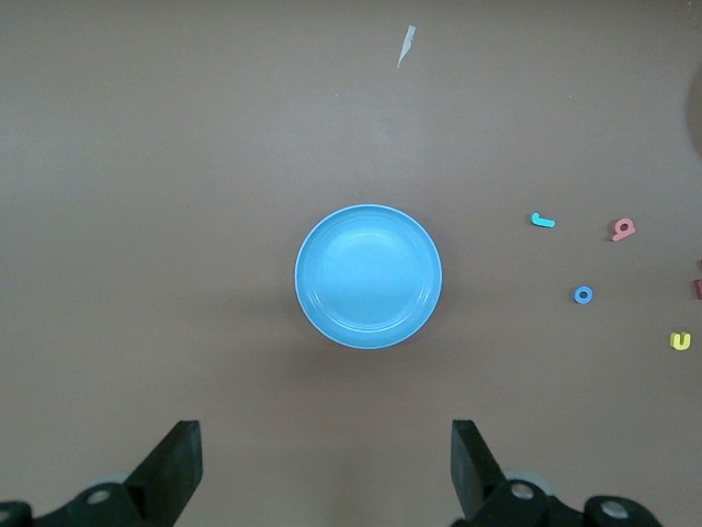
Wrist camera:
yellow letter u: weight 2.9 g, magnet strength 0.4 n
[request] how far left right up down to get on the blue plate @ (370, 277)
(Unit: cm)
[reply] right: 3.1, up: 1.2
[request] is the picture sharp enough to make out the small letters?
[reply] yes, it's reasonably sharp and the small letters are easy to make out.
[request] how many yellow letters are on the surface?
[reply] just one
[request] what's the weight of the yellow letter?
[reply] the yellow letter weighs 2.9 g.
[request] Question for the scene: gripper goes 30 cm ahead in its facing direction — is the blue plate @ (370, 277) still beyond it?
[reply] yes
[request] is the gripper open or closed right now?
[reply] it's open
